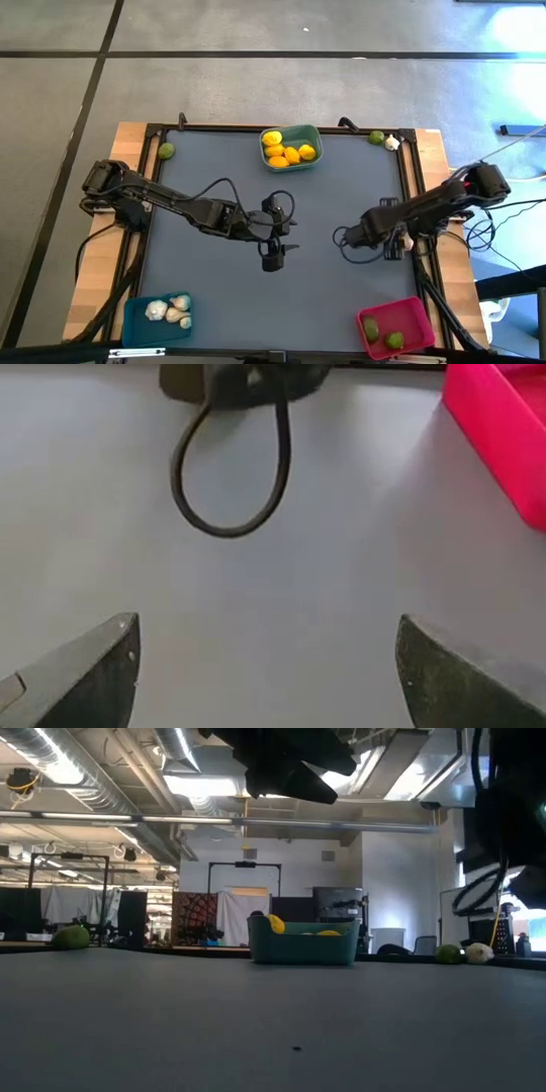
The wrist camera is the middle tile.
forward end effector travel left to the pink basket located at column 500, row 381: 26.6 cm
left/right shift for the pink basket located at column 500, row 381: 17.7 cm right
